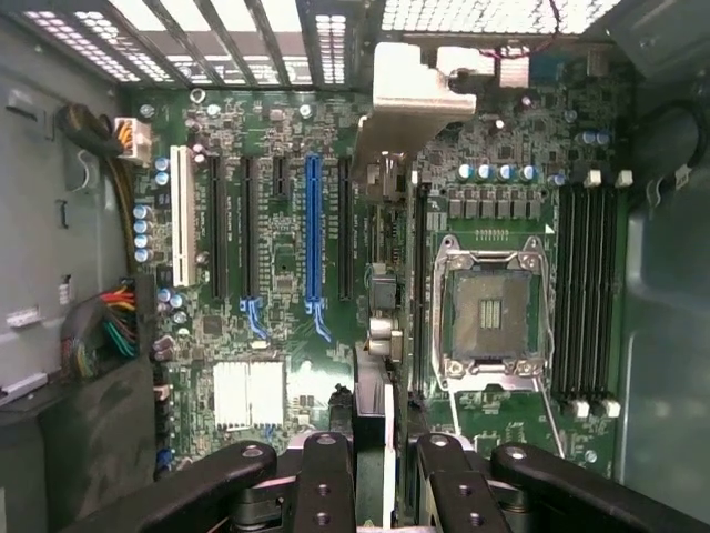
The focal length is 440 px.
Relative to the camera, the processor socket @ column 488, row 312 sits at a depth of 11.4 in.
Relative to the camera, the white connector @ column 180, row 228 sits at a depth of 10.6 in.
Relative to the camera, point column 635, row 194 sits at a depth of 11.0 in.
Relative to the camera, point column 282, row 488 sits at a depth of 3.7 in.
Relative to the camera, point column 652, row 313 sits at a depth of 10.5 in.
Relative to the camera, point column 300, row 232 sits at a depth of 11.1 in.
